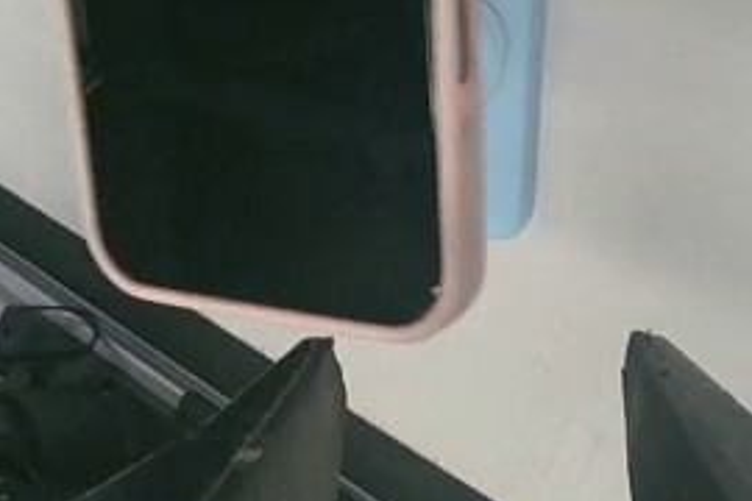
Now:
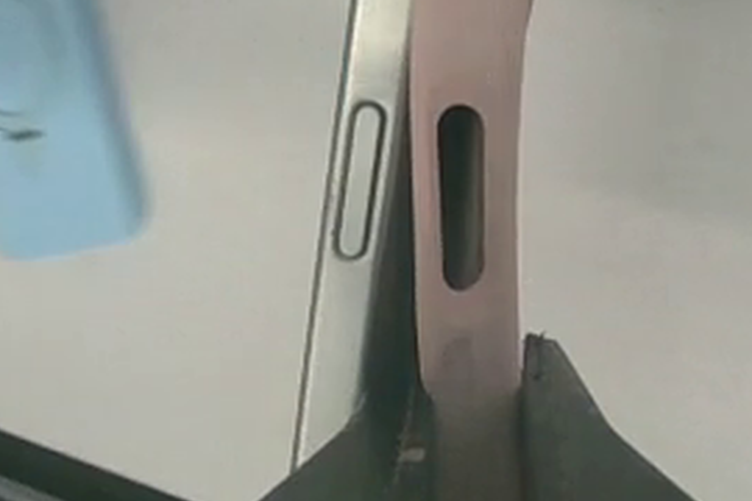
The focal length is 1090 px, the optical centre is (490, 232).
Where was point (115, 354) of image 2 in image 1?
[449, 338]
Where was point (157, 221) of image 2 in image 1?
[535, 231]
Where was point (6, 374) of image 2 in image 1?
hidden
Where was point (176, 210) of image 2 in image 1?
[558, 225]
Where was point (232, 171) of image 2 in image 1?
[625, 204]
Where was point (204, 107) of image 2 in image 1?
[617, 145]
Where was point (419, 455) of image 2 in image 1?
on the gripper
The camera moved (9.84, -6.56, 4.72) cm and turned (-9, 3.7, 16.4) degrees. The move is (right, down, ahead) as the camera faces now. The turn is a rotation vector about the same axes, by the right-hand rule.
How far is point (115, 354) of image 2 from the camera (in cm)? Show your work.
In image 1: (449, 338)
Lens distortion: small
Corrected for the turn = (449, 338) rotated by (9, -3.7, -16.4) degrees = (387, 186)
Shift in x = 387 - 115 = 272 px
Pixels from centre = 387 - 490 = -103 px
Depth = (focal length · move right - pixels from centre · move ahead) / shift = (1090 · 9.84 - (-103) · 4.72) / 272 = (10725.6 - (-486.16)) / 272 = 11211.76 / 272 = 41.2 cm
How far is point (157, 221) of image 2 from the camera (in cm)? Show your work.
In image 1: (535, 231)
Lens distortion: small
Corrected for the turn = (535, 231) rotated by (9, -3.7, -16.4) degrees = (439, 58)
Shift in x = 439 - 157 = 282 px
Pixels from centre = 439 - 490 = -51 px
Depth = (focal length · move right - pixels from centre · move ahead) / shift = (1090 · 9.84 - (-51) · 4.72) / 282 = (10725.6 - (-240.72)) / 282 = 10966.32 / 282 = 38.9 cm
